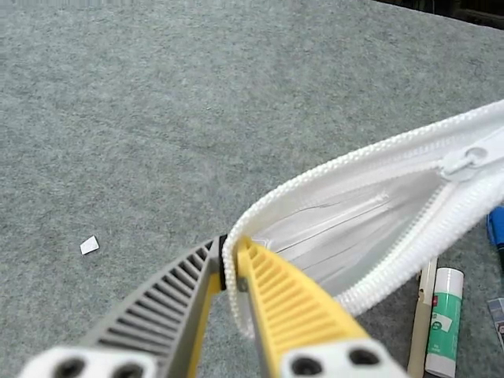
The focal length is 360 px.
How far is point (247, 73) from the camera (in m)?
0.405
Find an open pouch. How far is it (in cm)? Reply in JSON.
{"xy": [355, 228], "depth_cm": 14.7}
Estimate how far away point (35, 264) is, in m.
0.308
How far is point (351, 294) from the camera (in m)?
0.128
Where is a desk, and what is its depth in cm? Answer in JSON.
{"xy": [118, 118], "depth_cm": 37.4}
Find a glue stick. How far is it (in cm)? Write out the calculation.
Position in the image: (443, 315)
Edges: (431, 321), (459, 324)
Span in the image = √((459 - 431)² + (324 - 321)²) = 28 px
Physical span ≈ 2.1 cm
Distance from the camera = focal length · physical span / span in the image = 360 · 2.1 / 28 = 27.0 cm
